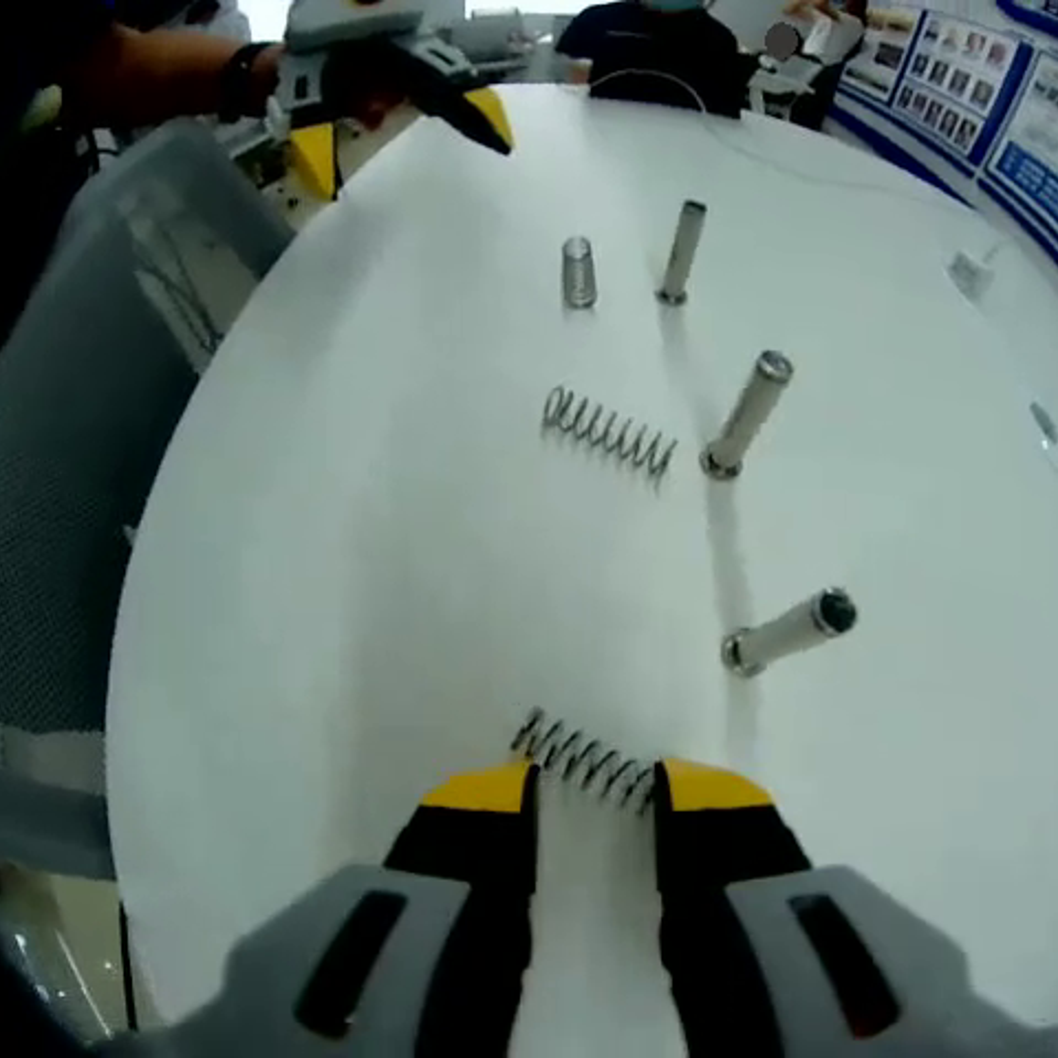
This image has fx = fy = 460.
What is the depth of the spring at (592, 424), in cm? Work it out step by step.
Physical span ≈ 5.6 cm
Edge pixels: (545, 402), (668, 461)
Span in pixels = √((668 - 545)² + (461 - 402)²) = 136 px
Distance = focal length × physical span / span in pixels = 460 × 5.6 / 136 = 18.9 cm
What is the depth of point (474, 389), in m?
0.182
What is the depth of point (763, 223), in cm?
27.6
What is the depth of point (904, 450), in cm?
19.7
